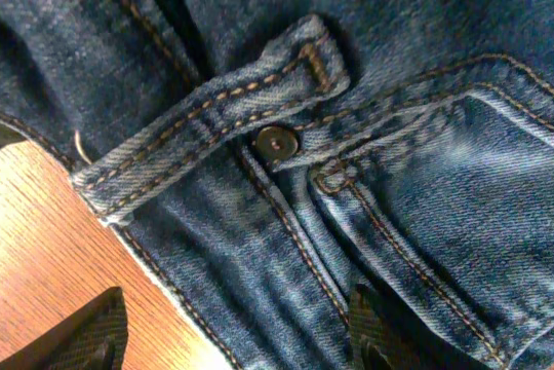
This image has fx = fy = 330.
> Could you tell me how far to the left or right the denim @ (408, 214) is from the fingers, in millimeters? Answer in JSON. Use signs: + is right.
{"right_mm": 53}
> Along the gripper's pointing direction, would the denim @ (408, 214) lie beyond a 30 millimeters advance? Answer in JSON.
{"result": false}
